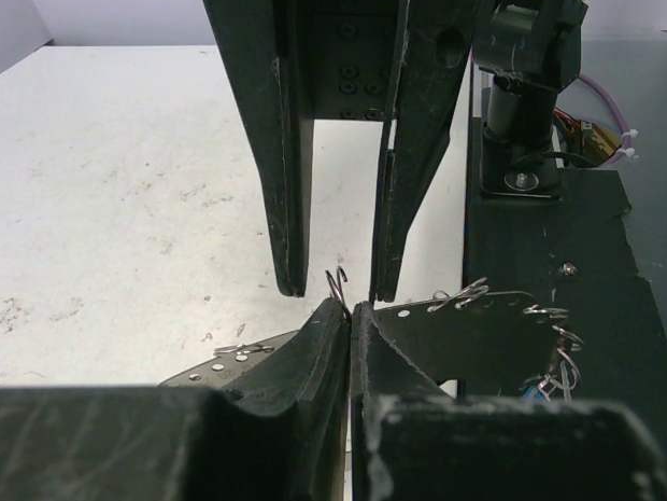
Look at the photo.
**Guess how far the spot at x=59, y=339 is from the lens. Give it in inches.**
Close to 14.1 inches.

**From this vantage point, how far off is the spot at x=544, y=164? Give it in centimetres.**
It's roughly 42.6 centimetres from the lens.

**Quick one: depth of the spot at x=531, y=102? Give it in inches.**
It's about 16.1 inches away.

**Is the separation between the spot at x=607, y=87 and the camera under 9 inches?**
nope

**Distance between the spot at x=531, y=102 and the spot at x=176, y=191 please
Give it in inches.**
The distance is about 13.8 inches.

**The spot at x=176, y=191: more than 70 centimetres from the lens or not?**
nope

